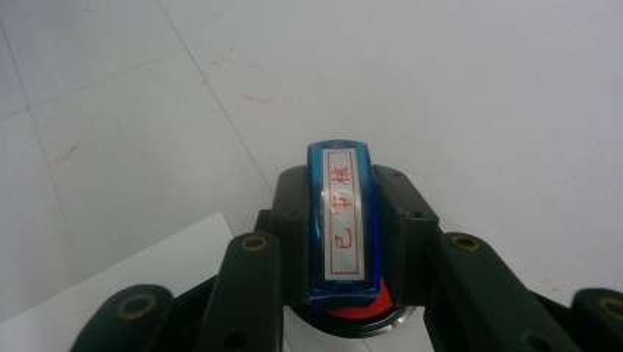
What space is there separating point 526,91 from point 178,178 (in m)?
0.210

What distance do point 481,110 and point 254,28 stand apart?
0.492 ft

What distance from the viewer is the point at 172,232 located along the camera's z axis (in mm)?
151

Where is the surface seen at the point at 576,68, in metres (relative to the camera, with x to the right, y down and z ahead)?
(0.171, -0.069, 0.204)

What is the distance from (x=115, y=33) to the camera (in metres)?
0.201

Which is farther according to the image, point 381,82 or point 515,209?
point 381,82

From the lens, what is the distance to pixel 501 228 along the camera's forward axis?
0.517 feet

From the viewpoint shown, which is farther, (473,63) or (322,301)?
(473,63)

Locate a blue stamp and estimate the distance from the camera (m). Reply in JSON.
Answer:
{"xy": [343, 220], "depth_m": 0.085}

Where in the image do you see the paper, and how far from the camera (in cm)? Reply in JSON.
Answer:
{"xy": [168, 257], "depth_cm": 14.6}

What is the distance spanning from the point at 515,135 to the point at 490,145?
0.058 ft

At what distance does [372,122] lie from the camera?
18.1cm

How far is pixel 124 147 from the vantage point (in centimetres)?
16.9

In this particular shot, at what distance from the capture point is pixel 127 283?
14.1cm

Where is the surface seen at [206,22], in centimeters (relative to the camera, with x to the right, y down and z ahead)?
(-6.8, -10.0, 20.8)

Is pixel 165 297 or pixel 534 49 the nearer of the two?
pixel 165 297

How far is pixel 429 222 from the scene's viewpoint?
7.3 centimetres

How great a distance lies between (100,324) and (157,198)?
113 mm

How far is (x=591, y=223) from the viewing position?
0.160 metres
